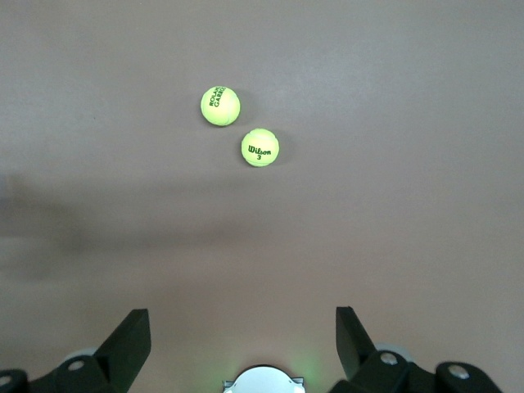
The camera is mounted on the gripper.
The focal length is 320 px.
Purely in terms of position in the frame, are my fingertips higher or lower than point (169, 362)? higher
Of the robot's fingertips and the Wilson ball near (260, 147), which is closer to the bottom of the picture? the robot's fingertips
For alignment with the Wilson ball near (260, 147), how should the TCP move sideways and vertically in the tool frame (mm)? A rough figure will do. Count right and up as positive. [9, 101]
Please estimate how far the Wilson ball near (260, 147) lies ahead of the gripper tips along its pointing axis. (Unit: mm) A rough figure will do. 399
